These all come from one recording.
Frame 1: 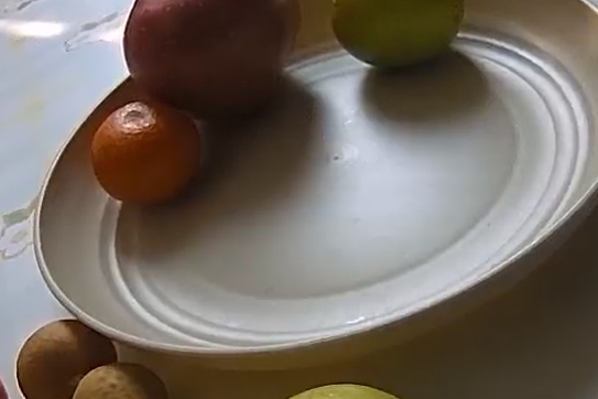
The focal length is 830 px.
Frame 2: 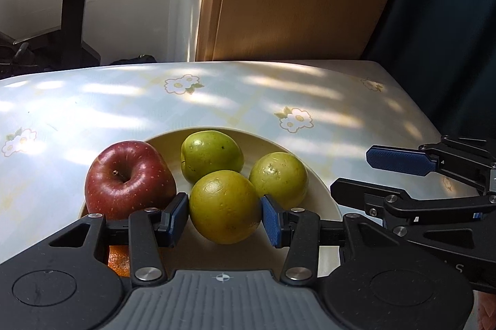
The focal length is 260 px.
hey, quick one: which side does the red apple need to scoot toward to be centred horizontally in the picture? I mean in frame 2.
Right.
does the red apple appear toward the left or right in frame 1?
Left.
